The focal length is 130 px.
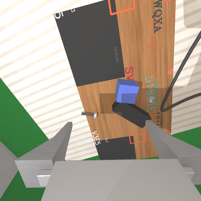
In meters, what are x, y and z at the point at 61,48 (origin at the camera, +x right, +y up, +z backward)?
(-0.078, 0.103, -0.255)

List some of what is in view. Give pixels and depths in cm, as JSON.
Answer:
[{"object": "cube", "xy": [126, 91], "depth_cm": 25.2}, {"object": "block", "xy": [131, 113], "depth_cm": 28.8}, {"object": "bolt", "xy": [89, 114], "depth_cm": 31.1}]

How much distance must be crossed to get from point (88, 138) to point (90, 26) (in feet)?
0.896

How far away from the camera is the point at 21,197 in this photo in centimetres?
188.5

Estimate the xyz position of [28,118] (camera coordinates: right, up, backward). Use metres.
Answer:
(-0.695, -0.172, -1.241)

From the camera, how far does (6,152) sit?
4.559ft

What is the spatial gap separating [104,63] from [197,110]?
25.4 cm

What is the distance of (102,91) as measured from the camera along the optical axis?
0.295 meters

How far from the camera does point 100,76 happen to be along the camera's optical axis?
27.9 cm

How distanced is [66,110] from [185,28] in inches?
11.77

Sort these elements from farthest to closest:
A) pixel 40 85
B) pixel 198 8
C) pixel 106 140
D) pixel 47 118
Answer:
pixel 106 140
pixel 47 118
pixel 40 85
pixel 198 8

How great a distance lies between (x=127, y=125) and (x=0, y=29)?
1.115ft

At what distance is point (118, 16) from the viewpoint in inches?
9.00

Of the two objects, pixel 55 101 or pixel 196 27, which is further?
pixel 55 101

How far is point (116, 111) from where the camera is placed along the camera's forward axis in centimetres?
28.6

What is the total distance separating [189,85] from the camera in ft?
0.932

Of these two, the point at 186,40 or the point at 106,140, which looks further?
the point at 106,140

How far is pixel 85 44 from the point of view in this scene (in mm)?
250
